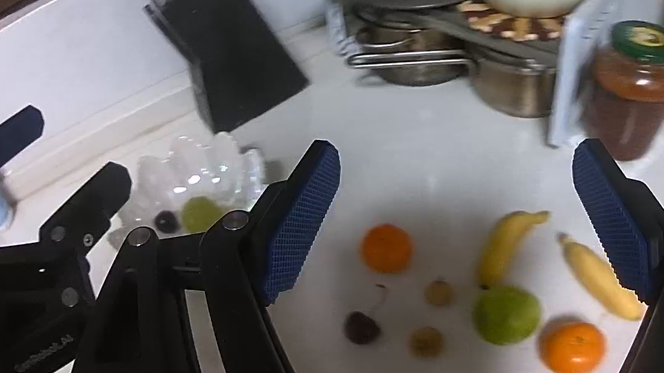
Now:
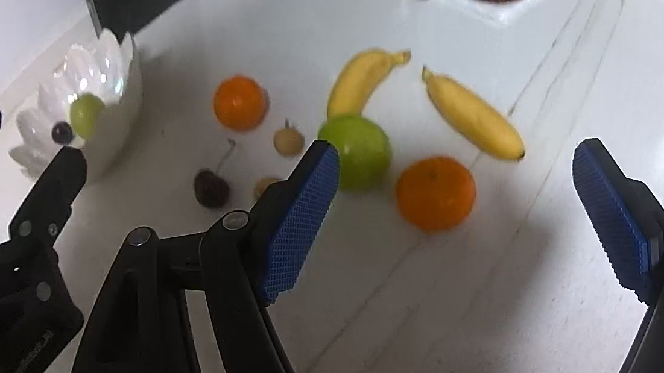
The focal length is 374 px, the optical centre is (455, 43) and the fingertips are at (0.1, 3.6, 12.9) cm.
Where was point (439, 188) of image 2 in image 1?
[581, 347]
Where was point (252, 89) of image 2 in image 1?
[401, 239]
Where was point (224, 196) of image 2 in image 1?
[374, 336]
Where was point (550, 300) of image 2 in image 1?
out of view
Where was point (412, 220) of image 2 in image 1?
[549, 366]
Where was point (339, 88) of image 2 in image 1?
[491, 254]
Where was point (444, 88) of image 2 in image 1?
[586, 259]
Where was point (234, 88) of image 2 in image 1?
[384, 236]
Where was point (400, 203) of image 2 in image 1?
[541, 353]
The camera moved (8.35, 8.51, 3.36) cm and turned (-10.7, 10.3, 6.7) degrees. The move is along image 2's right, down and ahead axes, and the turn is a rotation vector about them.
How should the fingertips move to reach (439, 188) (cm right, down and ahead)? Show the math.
In image 1: (581, 347)
Lens distortion: too large to triangulate
Estimated depth ~ 19.7 cm
Right of the camera ~ -0.9 cm
Down from the camera ~ 8.1 cm
Offset = (right, down, depth) - fingertips = (-0.9, 8.1, 19.7) - (0.1, 3.6, 12.9) = (-1.0, 4.5, 6.8) cm
Would closing now pinch that exact spot? no
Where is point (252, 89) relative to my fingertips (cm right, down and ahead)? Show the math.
In image 1: (401, 239)
Lens distortion: too large to triangulate
Estimated depth ~ 26.8 cm
Right of the camera ~ -16.4 cm
Down from the camera ~ 3.7 cm
Offset = (right, down, depth) - fingertips = (-16.4, 3.7, 26.8) - (0.1, 3.6, 12.9) = (-16.5, 0.1, 13.9) cm
Would closing now pinch that exact spot? no
